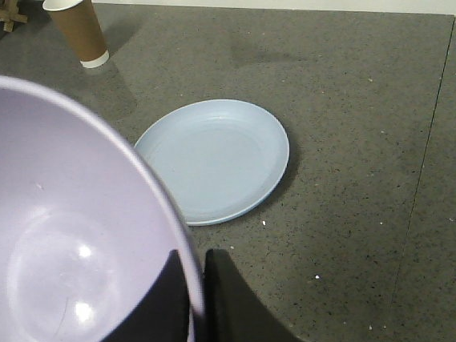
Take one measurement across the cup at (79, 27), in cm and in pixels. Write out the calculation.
Real size ≈ 6.9 cm
Endpoints: (65, 37), (96, 17)
Size in pixels = sqrt((96 - 65)^2 + (37 - 17)^2) = 37 px
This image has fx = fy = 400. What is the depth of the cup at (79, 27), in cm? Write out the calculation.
Distance from the camera = focal length * real size / size in pixels = 400 * 6.9 / 37 = 74.6 cm
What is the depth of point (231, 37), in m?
0.775
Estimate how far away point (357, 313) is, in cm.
39.7
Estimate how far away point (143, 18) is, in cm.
90.8
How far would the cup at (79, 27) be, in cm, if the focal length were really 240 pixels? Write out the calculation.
Distance from the camera = focal length * real size / size in pixels = 240 * 6.9 / 37 = 44.8 cm
